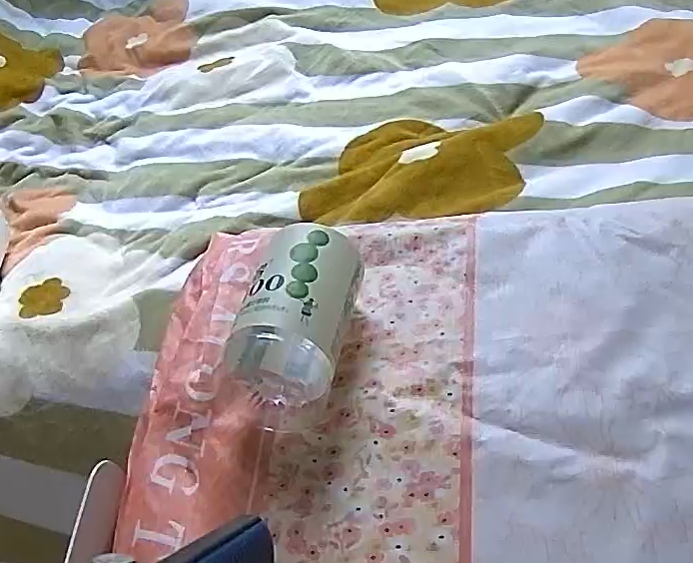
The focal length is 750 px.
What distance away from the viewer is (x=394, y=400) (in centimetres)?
40.0

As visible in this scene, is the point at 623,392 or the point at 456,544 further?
the point at 623,392

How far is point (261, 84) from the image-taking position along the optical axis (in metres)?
1.097

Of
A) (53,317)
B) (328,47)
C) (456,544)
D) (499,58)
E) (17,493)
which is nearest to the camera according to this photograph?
(456,544)

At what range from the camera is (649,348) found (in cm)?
38.8

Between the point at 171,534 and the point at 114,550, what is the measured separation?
0.108 ft

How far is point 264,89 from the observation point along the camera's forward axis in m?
1.086

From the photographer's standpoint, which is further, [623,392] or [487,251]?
[487,251]

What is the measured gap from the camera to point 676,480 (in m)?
0.326

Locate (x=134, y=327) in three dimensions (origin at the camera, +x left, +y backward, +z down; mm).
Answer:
(223, -755, 44)

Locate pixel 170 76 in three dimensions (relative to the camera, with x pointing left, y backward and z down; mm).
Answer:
(302, -1189, -339)

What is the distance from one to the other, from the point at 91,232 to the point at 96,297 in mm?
160

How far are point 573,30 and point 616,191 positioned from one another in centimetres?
41.6

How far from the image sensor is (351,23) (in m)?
1.166

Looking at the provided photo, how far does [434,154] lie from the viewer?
0.846m

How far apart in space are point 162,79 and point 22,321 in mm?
552

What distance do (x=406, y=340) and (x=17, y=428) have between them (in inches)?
20.10

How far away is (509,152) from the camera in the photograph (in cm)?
83.7

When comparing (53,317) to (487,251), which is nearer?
(487,251)

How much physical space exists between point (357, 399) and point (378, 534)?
84 mm

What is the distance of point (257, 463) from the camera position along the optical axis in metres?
0.393

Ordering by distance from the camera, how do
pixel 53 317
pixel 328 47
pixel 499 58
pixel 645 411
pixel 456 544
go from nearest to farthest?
pixel 456 544
pixel 645 411
pixel 53 317
pixel 499 58
pixel 328 47

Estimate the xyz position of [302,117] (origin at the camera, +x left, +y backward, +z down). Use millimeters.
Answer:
(66, -1018, -226)
